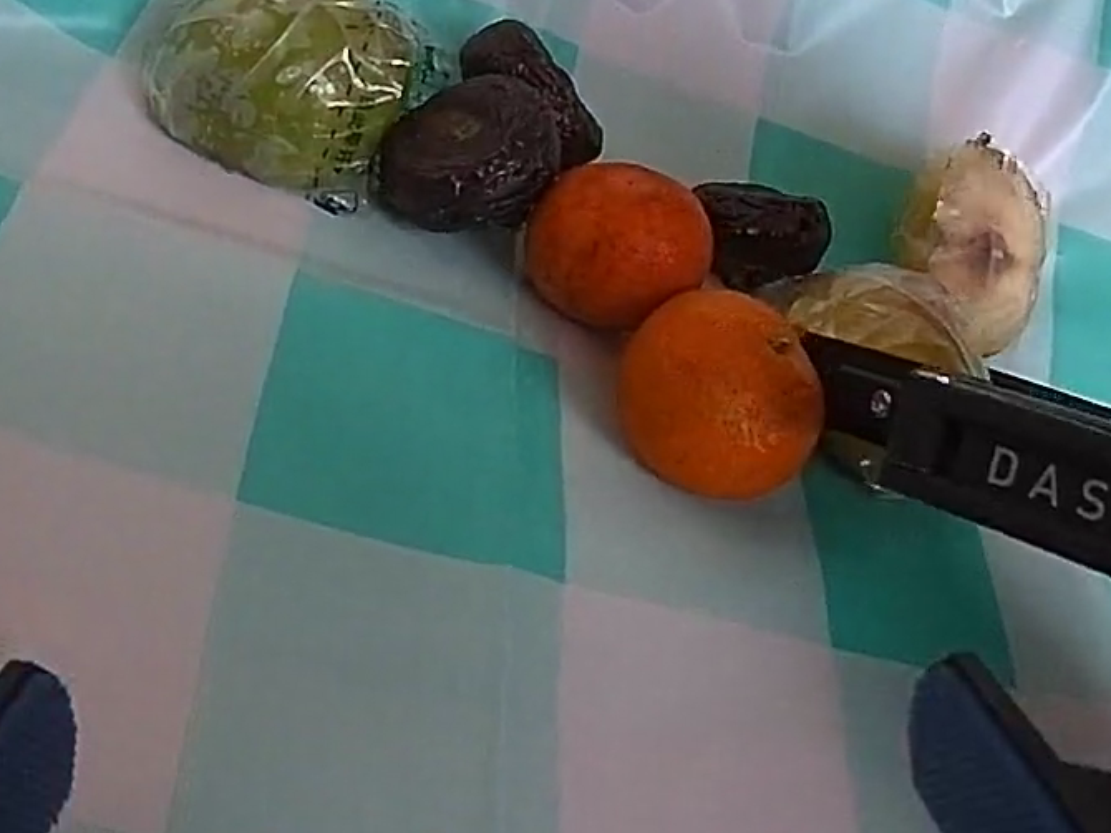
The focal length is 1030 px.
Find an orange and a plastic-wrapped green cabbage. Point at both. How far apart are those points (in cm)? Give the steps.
Orange: at (715, 375), depth ~ 18.6 cm
Plastic-wrapped green cabbage: at (282, 68), depth ~ 19.9 cm
Offset across the image ~ 10.5 cm
Depth offset = 19.9 - 18.6 = 1.3 cm
Distance = sqrt(offset across the image**2 + depth offset**2) = sqrt(10.5**2 + 1.3**2) = 10.6 cm
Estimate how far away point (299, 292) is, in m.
0.20
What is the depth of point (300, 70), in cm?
20.0
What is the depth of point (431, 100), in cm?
21.9
